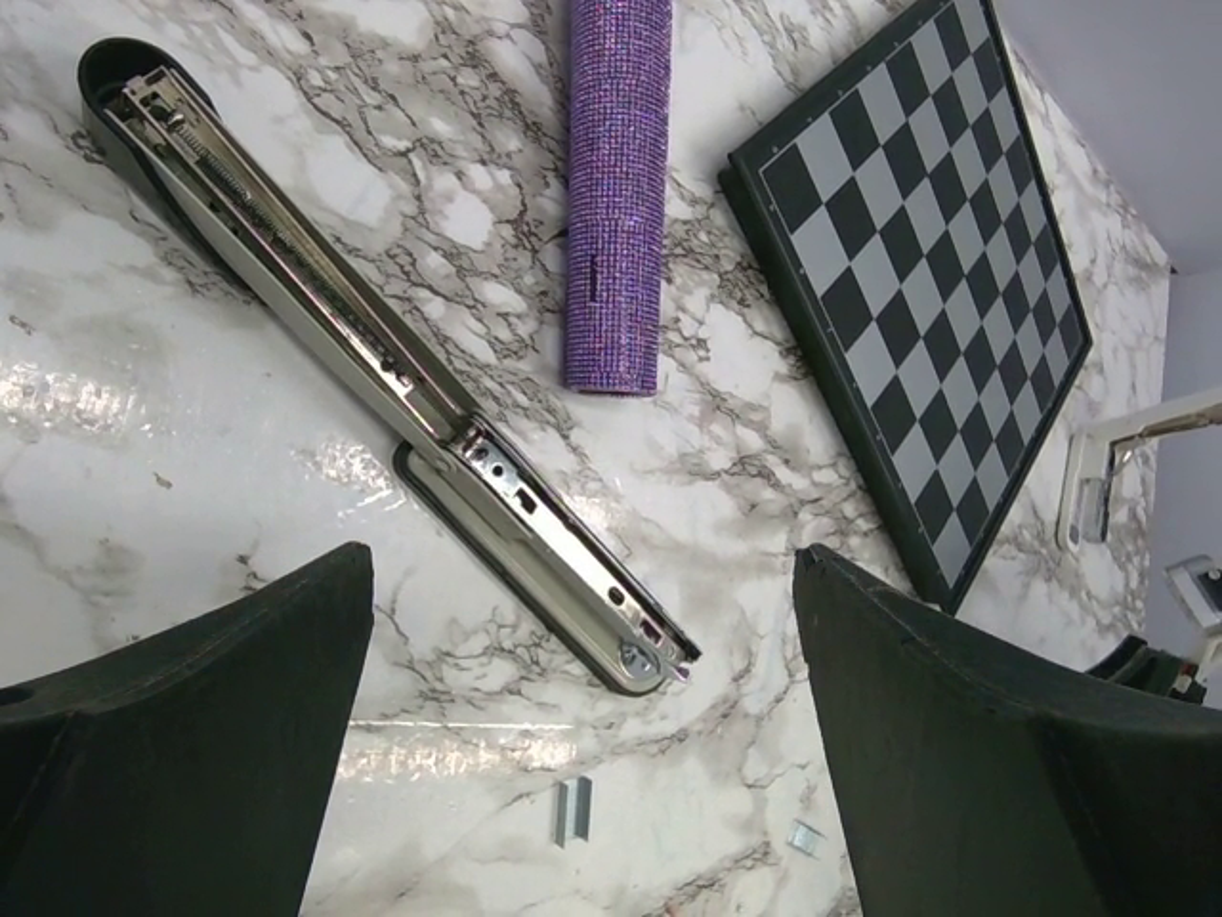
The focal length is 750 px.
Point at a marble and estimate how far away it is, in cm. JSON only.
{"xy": [184, 457], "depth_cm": 22.5}
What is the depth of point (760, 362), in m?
0.388
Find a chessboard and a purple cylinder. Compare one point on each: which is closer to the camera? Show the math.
Chessboard: at (892, 209), depth ≈ 43.0 cm
Purple cylinder: at (621, 37), depth ≈ 28.5 cm
Comparison: 28.5 < 43.0
Closer: purple cylinder
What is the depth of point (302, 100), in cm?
24.6
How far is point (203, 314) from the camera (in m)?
0.228
